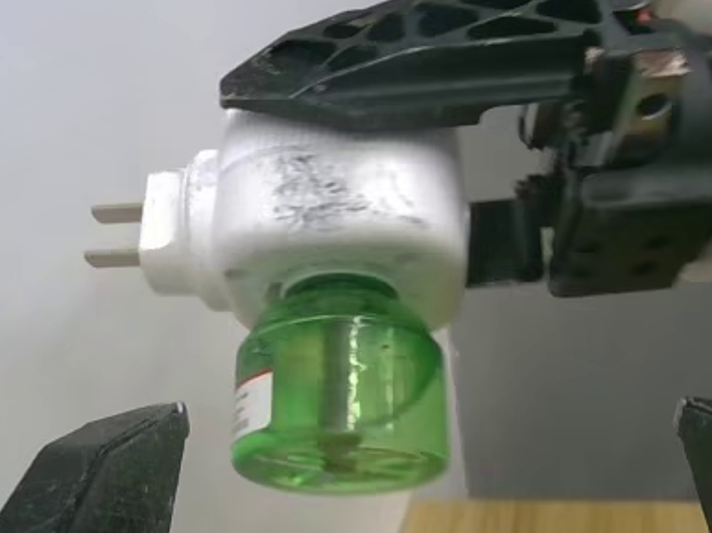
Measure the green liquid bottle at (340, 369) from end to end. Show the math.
Actual span ≈ 3.9 cm
Edges: (340, 275), (340, 493)
Span in pixels = 493 − 275 = 218 px
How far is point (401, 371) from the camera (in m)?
0.119
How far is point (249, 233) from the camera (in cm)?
11.7
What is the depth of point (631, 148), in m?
0.129
